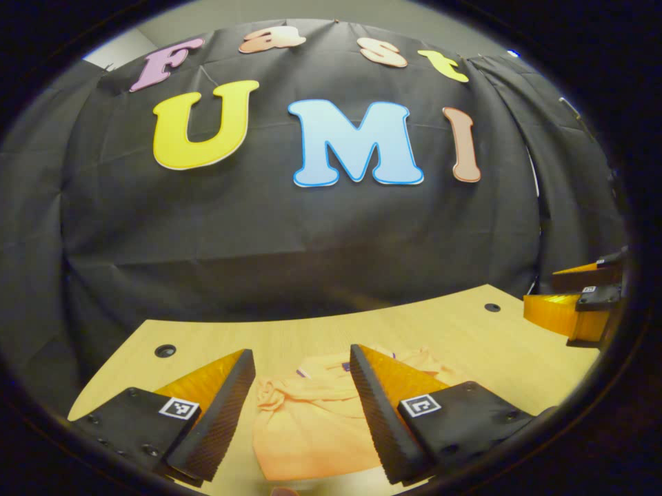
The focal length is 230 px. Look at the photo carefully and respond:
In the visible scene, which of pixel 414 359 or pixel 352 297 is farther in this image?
pixel 352 297

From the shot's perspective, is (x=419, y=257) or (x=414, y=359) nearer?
(x=414, y=359)

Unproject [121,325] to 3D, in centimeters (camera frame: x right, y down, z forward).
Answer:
(-73.0, 31.5, 46.2)

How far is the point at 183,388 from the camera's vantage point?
6.3cm

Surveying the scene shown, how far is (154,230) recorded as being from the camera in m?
0.45

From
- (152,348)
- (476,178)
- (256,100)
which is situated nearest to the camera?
(152,348)

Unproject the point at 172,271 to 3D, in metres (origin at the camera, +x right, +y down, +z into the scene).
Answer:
(-0.426, 0.070, 0.480)

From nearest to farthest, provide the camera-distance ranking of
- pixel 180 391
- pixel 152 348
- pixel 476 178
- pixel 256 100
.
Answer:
pixel 180 391 < pixel 152 348 < pixel 256 100 < pixel 476 178

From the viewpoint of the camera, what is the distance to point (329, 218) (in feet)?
1.74

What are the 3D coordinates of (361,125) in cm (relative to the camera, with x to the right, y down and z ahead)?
(9.4, -36.9, 50.2)

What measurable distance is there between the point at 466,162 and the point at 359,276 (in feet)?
1.76

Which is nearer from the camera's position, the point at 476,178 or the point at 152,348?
the point at 152,348

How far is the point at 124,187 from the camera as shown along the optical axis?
0.40 m

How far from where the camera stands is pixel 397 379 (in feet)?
0.29

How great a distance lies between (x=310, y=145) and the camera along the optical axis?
493mm

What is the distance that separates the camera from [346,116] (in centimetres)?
49.2

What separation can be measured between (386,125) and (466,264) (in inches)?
21.31

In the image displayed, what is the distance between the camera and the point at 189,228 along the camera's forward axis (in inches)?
18.57

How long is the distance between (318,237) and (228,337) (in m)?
0.35

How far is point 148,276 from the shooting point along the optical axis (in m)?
0.47

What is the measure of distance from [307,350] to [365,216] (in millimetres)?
380

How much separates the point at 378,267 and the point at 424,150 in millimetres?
404

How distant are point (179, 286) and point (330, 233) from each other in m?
0.44
